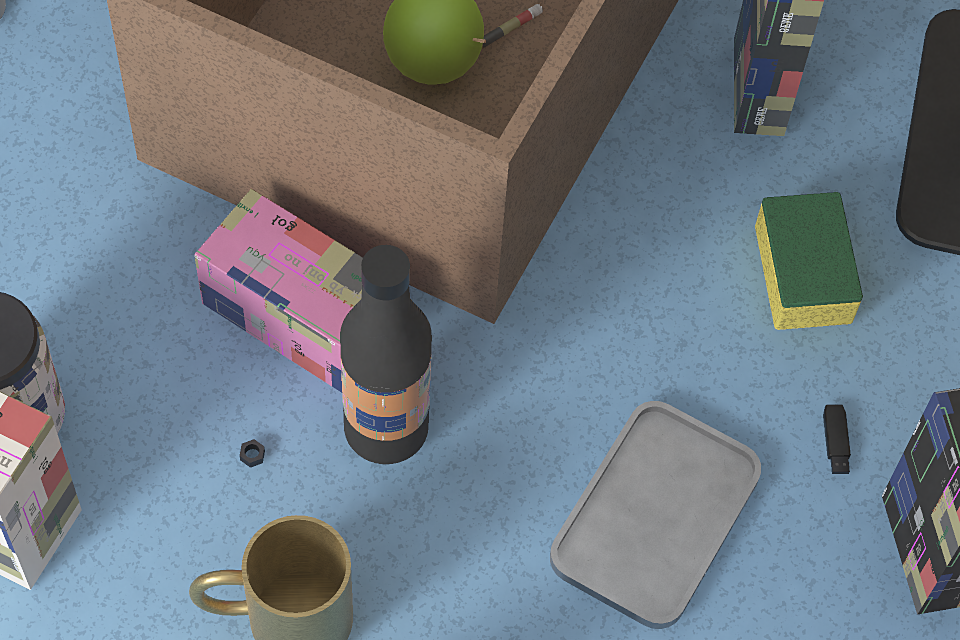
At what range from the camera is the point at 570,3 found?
171.6 centimetres

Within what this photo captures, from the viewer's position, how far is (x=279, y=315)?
4.953ft

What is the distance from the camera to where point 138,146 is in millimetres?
1618

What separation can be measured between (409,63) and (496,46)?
0.334ft

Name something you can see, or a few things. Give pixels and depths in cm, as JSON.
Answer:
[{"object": "box", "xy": [281, 283], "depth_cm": 150.8}, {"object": "mug", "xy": [288, 582], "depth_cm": 148.0}]

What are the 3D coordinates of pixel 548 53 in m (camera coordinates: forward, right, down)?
(1.693, 0.053, -0.207)

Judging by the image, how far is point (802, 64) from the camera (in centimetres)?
158.3

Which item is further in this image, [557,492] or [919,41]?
[919,41]

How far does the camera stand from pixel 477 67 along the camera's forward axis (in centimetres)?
168.4

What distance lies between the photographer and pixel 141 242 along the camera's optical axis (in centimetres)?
160.4

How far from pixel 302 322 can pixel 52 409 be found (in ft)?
0.595

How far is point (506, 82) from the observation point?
5.507ft

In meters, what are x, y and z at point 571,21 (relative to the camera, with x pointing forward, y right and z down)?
(1.442, 0.061, -0.198)

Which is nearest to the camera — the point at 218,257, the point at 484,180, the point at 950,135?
the point at 484,180

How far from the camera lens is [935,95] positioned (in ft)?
5.508

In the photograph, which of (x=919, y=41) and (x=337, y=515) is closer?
(x=337, y=515)

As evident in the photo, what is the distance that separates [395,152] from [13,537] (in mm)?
353

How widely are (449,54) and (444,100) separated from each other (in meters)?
0.064
